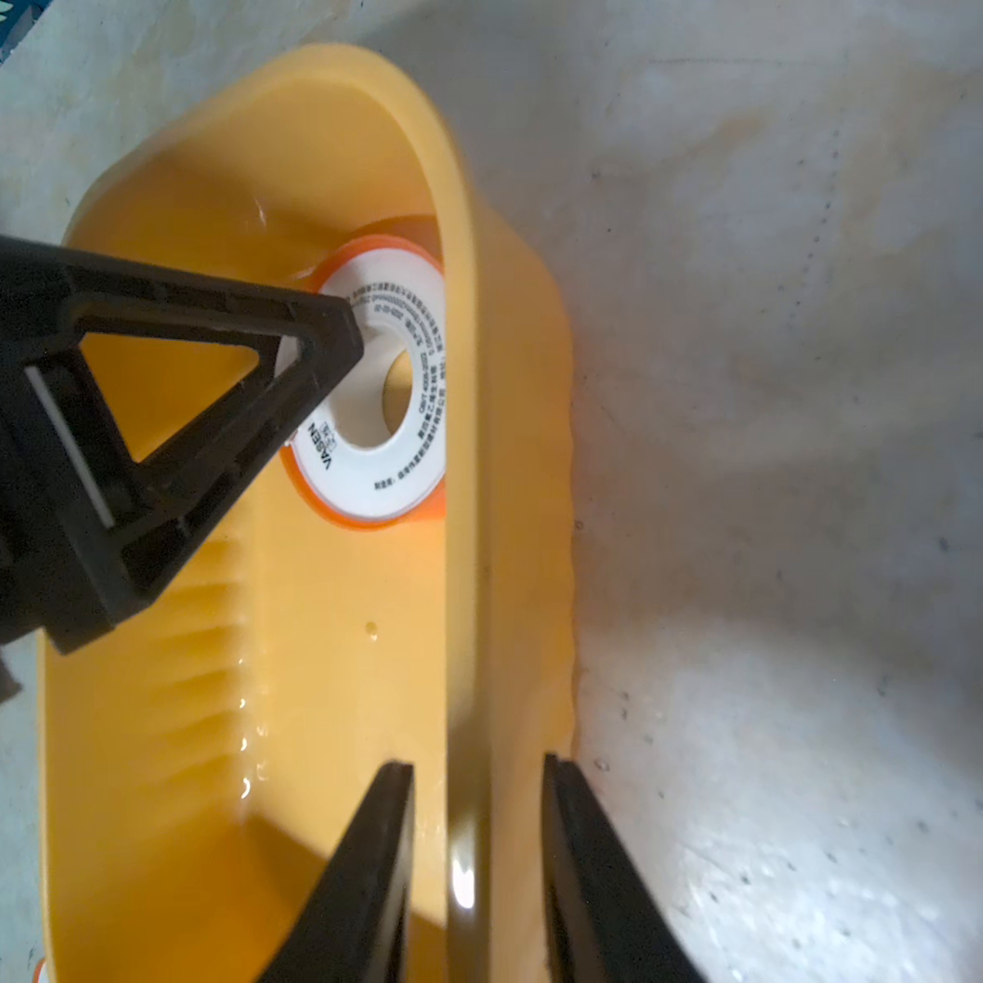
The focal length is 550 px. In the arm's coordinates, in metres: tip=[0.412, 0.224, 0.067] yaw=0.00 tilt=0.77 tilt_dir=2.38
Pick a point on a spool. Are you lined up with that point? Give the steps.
Spool: pixel (362, 459)
Where the gripper would land if lowered vertically: (576, 707)
Error right in the image ≈ -0.046 m
Error up in the image ≈ 0.057 m
Image right, in the arm's axes = (cos(yaw), sin(yaw)) = (cos(0.00), sin(0.00)) = (1.000, 0.000)
Image up, in the arm's axes = (-sin(yaw), cos(yaw)) = (0.000, 1.000)
Move = error right × image right + error up × image up = -0.046 × (1.000, 0.000) + 0.057 × (0.000, 1.000) = (-0.046, 0.057) m
New position = tip + move = (0.412, 0.224) + (-0.046, 0.057) = (0.366, 0.281) m
Distance to move = √((-0.046)² + 0.057²) = 0.073 m
Lined up (within 0.02 m)? 0.073 ≥ 0.02, so no
